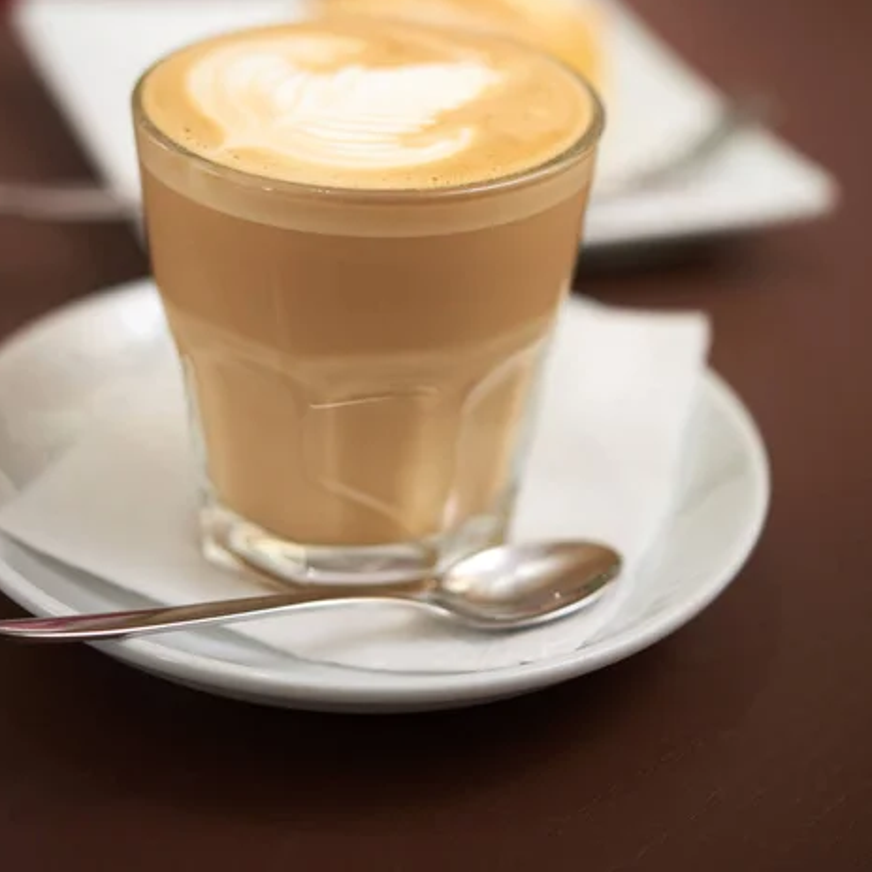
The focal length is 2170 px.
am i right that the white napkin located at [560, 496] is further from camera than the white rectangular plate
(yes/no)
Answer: No
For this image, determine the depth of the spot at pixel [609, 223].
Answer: 19.0 inches
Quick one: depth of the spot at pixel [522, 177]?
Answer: 13.3 inches
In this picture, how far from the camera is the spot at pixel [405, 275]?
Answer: 13.3 inches
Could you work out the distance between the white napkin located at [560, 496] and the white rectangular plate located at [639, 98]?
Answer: 8.4 inches
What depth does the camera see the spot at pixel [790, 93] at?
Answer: 23.7 inches
